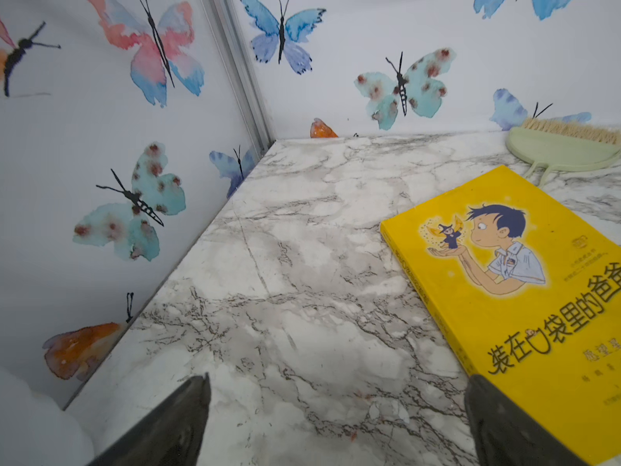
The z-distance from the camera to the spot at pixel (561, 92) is 13.5 inches.
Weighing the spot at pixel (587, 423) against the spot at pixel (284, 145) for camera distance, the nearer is the spot at pixel (587, 423).
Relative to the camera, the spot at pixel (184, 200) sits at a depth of 15.7 inches.
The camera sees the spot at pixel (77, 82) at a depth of 11.4 inches.
